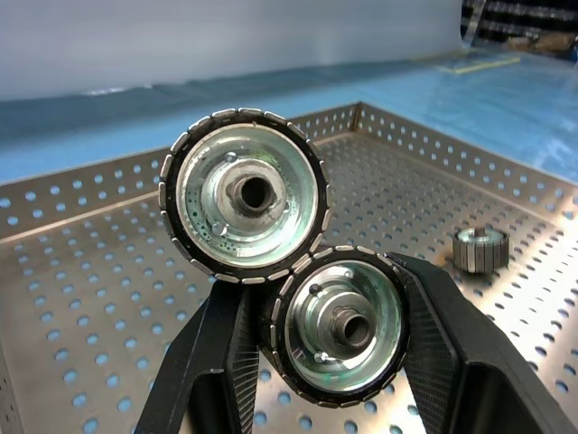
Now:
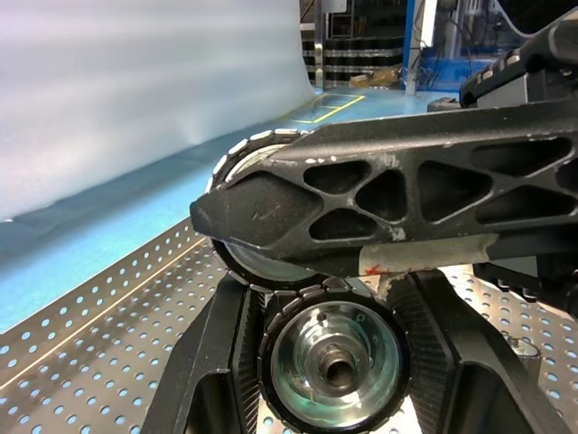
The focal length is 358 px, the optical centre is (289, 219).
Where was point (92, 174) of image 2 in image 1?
[225, 66]
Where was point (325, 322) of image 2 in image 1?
moved
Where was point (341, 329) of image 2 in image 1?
moved
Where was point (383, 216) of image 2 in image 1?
moved
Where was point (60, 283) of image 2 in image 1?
hidden
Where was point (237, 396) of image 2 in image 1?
on the gripper
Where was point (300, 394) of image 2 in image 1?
moved
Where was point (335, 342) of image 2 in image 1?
moved
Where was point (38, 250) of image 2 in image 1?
[169, 113]
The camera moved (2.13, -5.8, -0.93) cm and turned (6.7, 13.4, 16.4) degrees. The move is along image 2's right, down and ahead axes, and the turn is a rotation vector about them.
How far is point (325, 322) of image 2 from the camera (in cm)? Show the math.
Match in image 1: it moved, so can't triangulate
Depth ≈ 7.4 cm
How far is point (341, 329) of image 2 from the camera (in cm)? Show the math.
Match in image 1: it moved, so can't triangulate
Depth ≈ 7.3 cm
